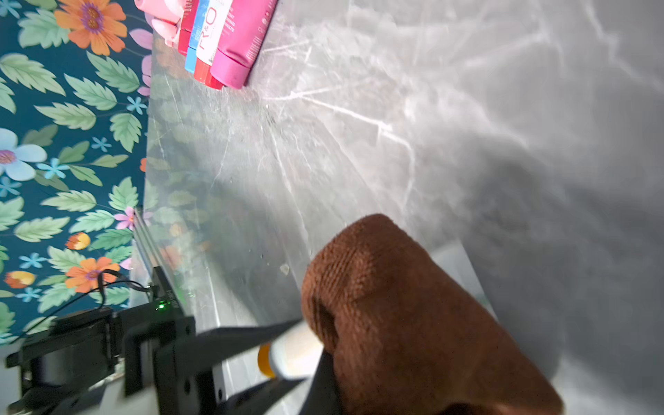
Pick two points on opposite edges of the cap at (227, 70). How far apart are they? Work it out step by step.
True size ≈ 2.2 cm
Edges: (221, 82), (234, 60)
Apparent size = √((234 − 221)² + (82 − 60)²) = 26 px
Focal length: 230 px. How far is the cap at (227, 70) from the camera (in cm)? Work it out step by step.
Distance = focal length × true size ÷ apparent size = 230 × 2.2 ÷ 26 = 19.5 cm
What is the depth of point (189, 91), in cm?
32.6
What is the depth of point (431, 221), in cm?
12.1
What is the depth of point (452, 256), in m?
0.12
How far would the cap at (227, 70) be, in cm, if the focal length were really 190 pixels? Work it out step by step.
Distance = focal length × true size ÷ apparent size = 190 × 2.2 ÷ 26 = 16.1 cm
